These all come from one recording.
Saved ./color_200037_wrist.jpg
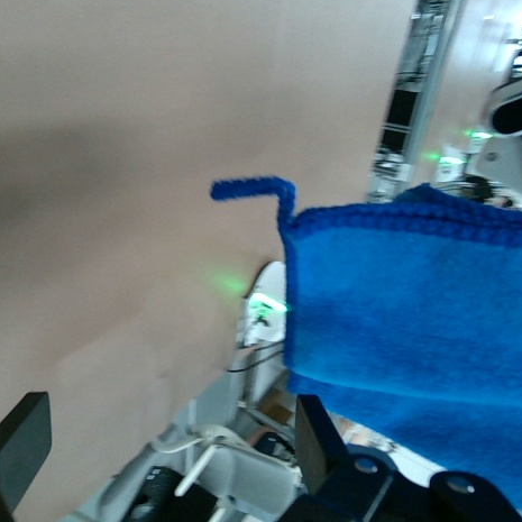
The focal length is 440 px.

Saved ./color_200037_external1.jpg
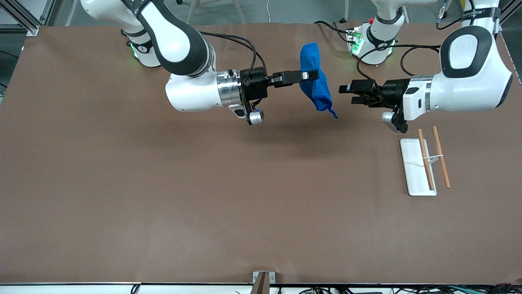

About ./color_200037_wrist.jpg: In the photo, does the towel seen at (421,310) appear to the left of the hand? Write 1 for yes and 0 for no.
0
